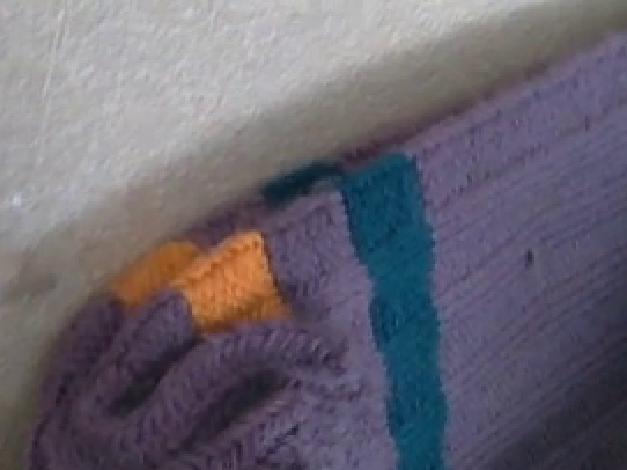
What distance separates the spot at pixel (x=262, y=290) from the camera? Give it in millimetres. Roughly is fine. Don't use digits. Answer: Ninety-three millimetres
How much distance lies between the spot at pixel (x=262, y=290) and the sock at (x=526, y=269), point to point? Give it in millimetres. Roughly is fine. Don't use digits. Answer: Forty-four millimetres
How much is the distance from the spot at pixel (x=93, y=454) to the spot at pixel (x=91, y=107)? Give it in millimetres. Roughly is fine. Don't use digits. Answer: Thirty-three millimetres
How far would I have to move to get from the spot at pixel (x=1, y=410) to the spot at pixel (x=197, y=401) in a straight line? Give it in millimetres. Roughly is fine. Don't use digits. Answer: Twenty millimetres
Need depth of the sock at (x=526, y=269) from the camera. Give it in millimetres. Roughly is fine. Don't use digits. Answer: One hundred twenty-three millimetres
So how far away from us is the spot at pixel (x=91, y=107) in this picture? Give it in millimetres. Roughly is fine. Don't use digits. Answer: Eighty-two millimetres
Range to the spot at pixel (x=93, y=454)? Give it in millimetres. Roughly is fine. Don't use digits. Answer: Eighty-three millimetres
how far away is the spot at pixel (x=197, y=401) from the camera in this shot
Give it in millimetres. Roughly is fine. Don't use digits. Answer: Eighty-six millimetres
